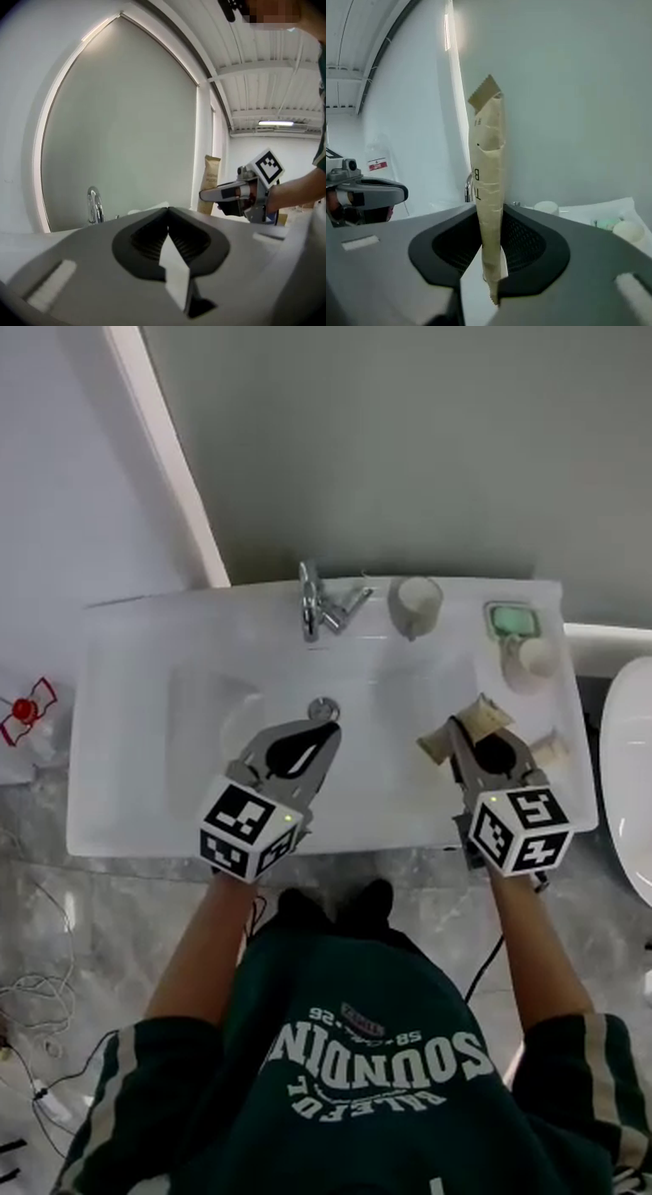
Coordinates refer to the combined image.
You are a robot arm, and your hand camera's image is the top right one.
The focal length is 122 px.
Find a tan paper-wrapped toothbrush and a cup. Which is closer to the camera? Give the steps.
Tan paper-wrapped toothbrush: pixel (486, 160), depth ~ 7.4 cm
Cup: pixel (544, 206), depth ~ 35.8 cm
Compare the depths: 7.4 < 35.8
Closer: tan paper-wrapped toothbrush
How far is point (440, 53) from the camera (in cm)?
59.9
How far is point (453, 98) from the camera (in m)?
0.67
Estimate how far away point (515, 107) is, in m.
0.58
